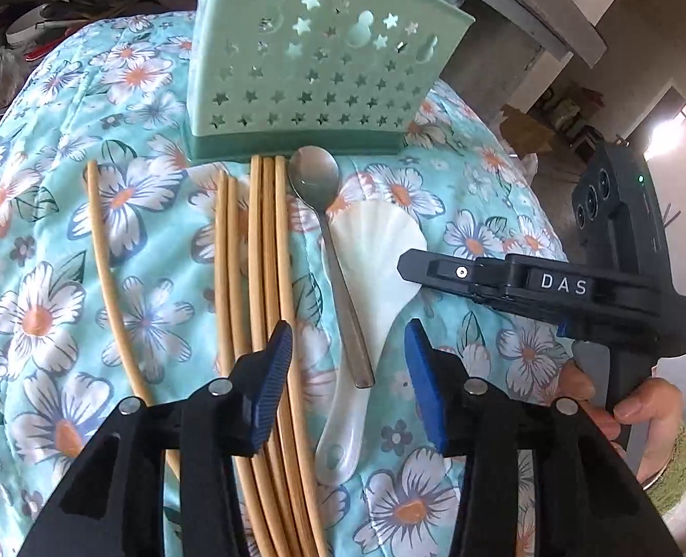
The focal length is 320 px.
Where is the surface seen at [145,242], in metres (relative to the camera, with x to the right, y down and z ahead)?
(-0.104, -0.017, 0.141)

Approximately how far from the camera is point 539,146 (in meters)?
0.990

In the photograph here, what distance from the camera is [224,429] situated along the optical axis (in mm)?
67

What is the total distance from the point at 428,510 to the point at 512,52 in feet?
2.171

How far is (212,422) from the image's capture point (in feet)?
0.213

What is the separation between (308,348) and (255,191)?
0.320 feet

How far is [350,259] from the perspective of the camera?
0.610 ft

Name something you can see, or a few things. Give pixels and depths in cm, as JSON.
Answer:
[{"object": "caddy", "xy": [318, 73], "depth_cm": 16.4}, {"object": "cloth", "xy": [477, 243], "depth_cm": 23.4}]

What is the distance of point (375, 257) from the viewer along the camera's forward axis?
7.57 inches

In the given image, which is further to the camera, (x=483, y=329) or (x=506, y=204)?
(x=506, y=204)

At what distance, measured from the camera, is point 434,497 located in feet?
0.438

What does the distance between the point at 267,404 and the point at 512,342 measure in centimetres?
18.8

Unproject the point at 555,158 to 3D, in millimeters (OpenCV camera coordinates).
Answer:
(2078, -1120, 2395)

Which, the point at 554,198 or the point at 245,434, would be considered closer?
the point at 245,434

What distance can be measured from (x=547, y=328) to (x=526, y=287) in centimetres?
13.5

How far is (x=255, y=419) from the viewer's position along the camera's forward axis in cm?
7.2

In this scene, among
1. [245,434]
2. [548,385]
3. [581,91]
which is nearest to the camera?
[245,434]

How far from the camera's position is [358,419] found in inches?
5.70
